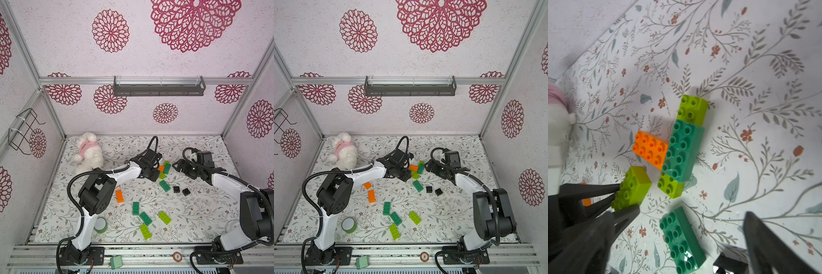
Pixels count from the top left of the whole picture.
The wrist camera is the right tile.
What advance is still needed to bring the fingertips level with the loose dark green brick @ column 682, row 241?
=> That'd be 52 millimeters.
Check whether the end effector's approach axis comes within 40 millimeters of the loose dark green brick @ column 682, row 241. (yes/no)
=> No
